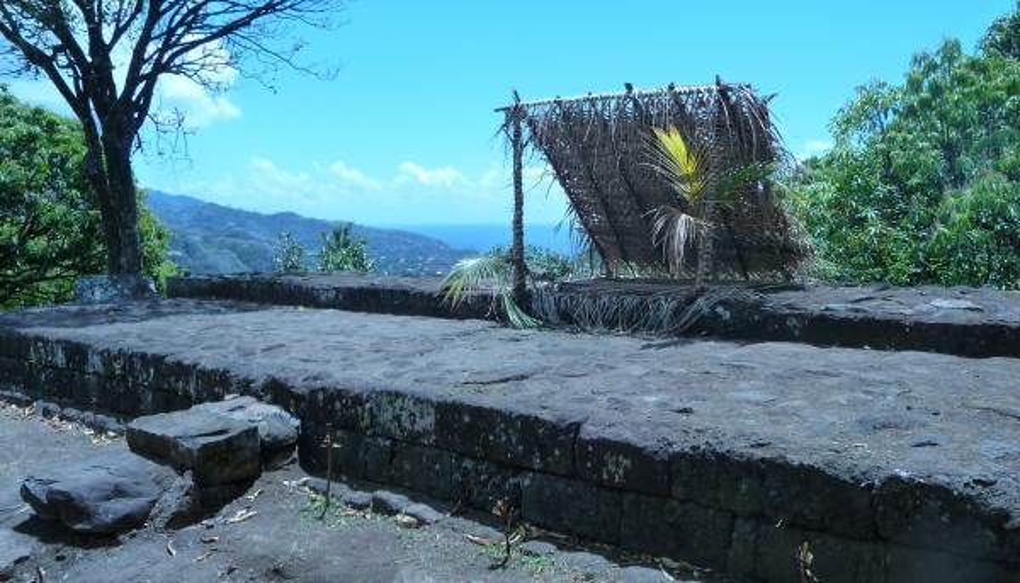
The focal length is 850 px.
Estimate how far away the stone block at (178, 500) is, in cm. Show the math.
Endpoints: (184, 472), (183, 526)
Actual span ≈ 24.3 cm
Span in the image = sqrt((184 - 183)^2 + (526 - 472)^2) = 54 px
Distance = focal length * actual span / span in the image = 850 * 24.3 / 54 = 382.5 cm
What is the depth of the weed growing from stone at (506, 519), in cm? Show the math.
Endpoints: (498, 499), (504, 567)
Actual span ≈ 25.7 cm
Span in the image = sqrt((504 - 498)^2 + (567 - 499)^2) = 68 px
Distance = focal length * actual span / span in the image = 850 * 25.7 / 68 = 321.2 cm
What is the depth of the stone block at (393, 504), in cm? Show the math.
Endpoints: (372, 493), (411, 502)
Actual span ≈ 17.7 cm
Span in the image = sqrt((411 - 372)^2 + (502 - 493)^2) = 40 px
Distance = focal length * actual span / span in the image = 850 * 17.7 / 40 = 376.1 cm
